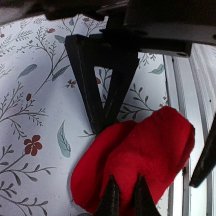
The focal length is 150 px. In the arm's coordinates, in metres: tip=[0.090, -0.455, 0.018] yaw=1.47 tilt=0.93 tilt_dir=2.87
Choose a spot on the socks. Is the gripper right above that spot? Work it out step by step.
Socks: at (141, 153)
Where the gripper would land: (121, 182)
Error right in the picture: about 0.006 m
Error up in the picture: about 0.019 m
Picture right, in the arm's axes = (cos(yaw), sin(yaw)) = (cos(1.47), sin(1.47)) = (0.101, 0.995)
Picture up, in the arm's axes = (-sin(yaw), cos(yaw)) = (-0.995, 0.101)
Move = error right * picture right + error up * picture up = 0.006 * (0.101, 0.995) + 0.019 * (-0.995, 0.101) = (-0.018, 0.008) m
Target = tip + move = (0.090, -0.455) + (-0.018, 0.008) = (0.072, -0.447) m
Distance to move = sqrt((-0.018)^2 + 0.008^2) = 0.01970 m
Lined up (within 0.02 m)? 0.01970 < 0.02, so yes
